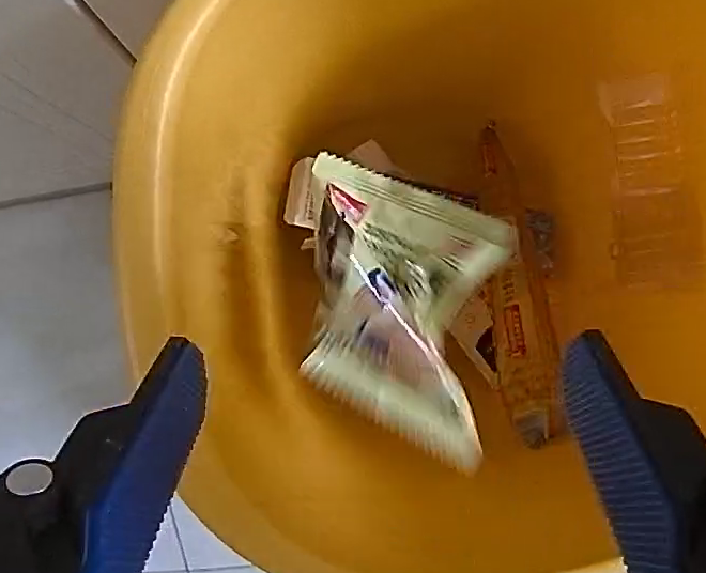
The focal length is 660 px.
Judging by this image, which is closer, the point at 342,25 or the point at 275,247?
the point at 342,25

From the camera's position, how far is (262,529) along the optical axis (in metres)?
0.17

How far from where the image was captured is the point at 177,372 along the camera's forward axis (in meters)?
0.11

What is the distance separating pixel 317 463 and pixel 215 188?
0.377 feet

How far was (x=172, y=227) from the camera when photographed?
17.9cm

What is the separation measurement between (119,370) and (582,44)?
22.36 inches

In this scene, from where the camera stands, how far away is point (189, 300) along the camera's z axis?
0.19 m

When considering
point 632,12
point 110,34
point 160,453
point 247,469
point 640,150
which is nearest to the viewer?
point 160,453

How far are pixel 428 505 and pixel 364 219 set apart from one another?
0.478 feet

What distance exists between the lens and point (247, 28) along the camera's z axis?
0.20 meters

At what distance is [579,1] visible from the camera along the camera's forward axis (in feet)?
0.76

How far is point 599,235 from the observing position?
340 millimetres

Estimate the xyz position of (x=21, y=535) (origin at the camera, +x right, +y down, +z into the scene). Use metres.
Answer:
(-0.040, 0.032, 0.069)

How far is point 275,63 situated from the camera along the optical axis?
242 millimetres

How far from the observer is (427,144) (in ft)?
1.26

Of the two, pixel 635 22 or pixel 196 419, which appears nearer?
pixel 196 419

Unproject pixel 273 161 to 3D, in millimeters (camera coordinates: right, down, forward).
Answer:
(-40, -62, 324)

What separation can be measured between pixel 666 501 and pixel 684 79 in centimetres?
21.1

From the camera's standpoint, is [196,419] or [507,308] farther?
[507,308]

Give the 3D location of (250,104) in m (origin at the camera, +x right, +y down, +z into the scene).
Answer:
(-0.041, -0.071, 0.250)

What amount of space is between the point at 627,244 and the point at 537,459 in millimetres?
119

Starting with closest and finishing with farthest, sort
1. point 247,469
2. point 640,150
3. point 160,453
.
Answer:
point 160,453 < point 247,469 < point 640,150

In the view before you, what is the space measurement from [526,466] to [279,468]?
11.4 cm
